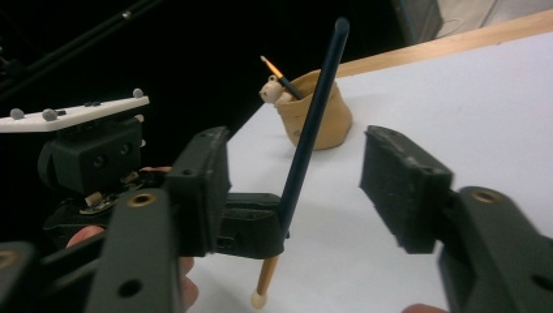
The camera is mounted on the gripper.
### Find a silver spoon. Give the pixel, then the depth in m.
I'd need a view that shows the silver spoon, and this one doesn't.

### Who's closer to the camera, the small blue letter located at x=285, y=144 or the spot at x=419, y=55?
I don't see a small blue letter.

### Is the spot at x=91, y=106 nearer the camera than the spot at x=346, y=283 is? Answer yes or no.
Yes

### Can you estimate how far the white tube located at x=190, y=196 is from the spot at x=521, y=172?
I can't see the white tube here.

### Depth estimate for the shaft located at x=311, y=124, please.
0.119 m

